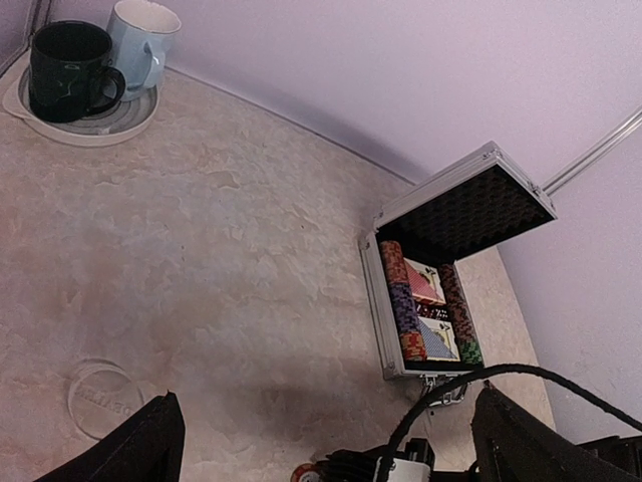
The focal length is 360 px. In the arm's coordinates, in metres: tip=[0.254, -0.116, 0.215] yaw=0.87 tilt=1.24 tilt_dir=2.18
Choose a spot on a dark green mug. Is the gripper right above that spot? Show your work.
Dark green mug: pixel (70, 70)
Where the gripper would land: (165, 450)
Error right in the picture ≈ -0.199 m
Error up in the picture ≈ 0.262 m
Picture right, in the arm's axes = (cos(yaw), sin(yaw)) = (cos(0.87), sin(0.87)) = (0.645, 0.764)
Picture up, in the arm's axes = (-sin(yaw), cos(yaw)) = (-0.764, 0.645)
Move = error right * picture right + error up * picture up = -0.199 * (0.645, 0.764) + 0.262 * (-0.764, 0.645) = (-0.329, 0.017) m
New position = tip + move = (0.254, -0.116) + (-0.329, 0.017) = (-0.075, -0.099) m
Length of the move = sqrt((-0.329)^2 + 0.017^2) = 0.329 m
Lined up (within 0.02 m)? 0.329 >= 0.02, so no
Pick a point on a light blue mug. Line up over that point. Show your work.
Light blue mug: pixel (143, 27)
Where the gripper would land: (165, 450)
Error right in the picture ≈ -0.167 m
Error up in the picture ≈ 0.354 m
Picture right, in the arm's axes = (cos(yaw), sin(yaw)) = (cos(0.87), sin(0.87)) = (0.645, 0.764)
Picture up, in the arm's axes = (-sin(yaw), cos(yaw)) = (-0.764, 0.645)
Move = error right * picture right + error up * picture up = -0.167 * (0.645, 0.764) + 0.354 * (-0.764, 0.645) = (-0.378, 0.101) m
New position = tip + move = (0.254, -0.116) + (-0.378, 0.101) = (-0.124, -0.015) m
Length of the move = sqrt((-0.378)^2 + 0.101^2) = 0.391 m
Already lined up (within 0.02 m)? 0.391 >= 0.02, so no
